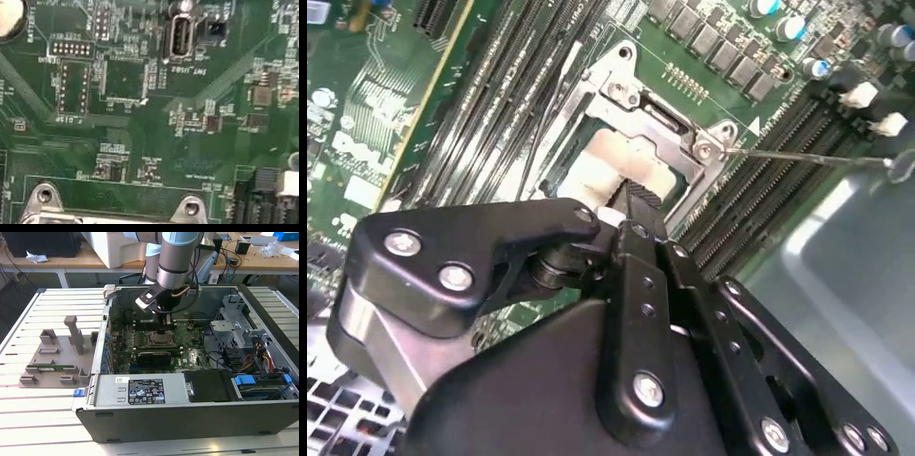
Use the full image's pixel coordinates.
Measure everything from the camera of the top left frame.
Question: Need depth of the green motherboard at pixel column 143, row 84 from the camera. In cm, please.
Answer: roughly 17.6 centimeters

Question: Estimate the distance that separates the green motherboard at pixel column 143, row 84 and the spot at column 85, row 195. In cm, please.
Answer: roughly 4.7 centimeters

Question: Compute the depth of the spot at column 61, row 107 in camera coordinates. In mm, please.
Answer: roughly 170 millimeters

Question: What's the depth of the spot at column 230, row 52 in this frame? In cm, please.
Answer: roughly 18.1 centimeters

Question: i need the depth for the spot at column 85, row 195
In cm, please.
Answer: roughly 17.2 centimeters

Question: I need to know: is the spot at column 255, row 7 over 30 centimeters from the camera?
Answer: nope

